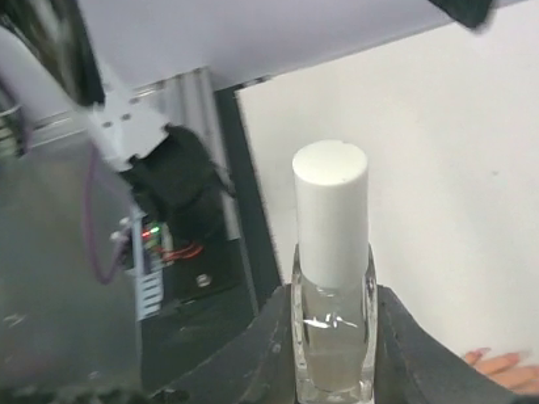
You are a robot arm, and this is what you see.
Of the small bottle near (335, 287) and the white cylindrical cap near (329, 167), the more compact one in real life is the white cylindrical cap.
The small bottle is the target; the vertical direction the white cylindrical cap near (329, 167) needs to travel in the image is down.
